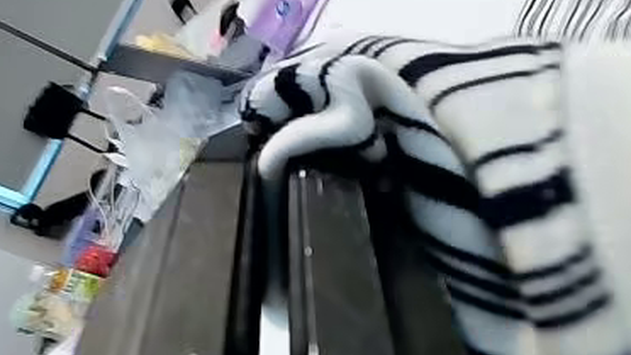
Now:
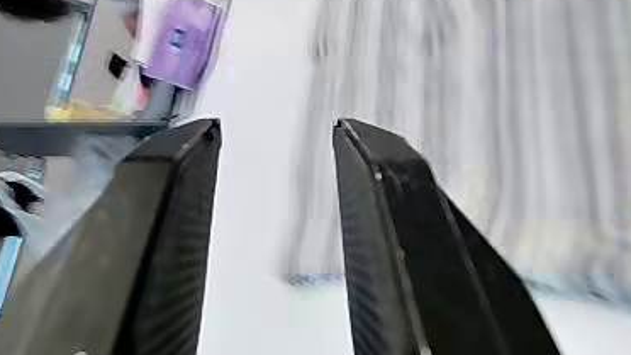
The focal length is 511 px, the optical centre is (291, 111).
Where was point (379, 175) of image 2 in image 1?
on the gripper
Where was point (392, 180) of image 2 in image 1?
on the gripper
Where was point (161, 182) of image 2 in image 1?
on the gripper
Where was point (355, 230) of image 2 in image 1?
on the gripper
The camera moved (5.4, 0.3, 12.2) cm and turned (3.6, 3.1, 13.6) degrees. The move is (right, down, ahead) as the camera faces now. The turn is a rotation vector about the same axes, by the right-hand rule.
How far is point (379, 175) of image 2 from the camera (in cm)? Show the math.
In image 1: it moves with the camera, so can't triangulate
Depth by eye ≈ 7.2 cm
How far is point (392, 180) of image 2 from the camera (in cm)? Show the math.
In image 1: it moves with the camera, so can't triangulate
Depth by eye ≈ 7.1 cm
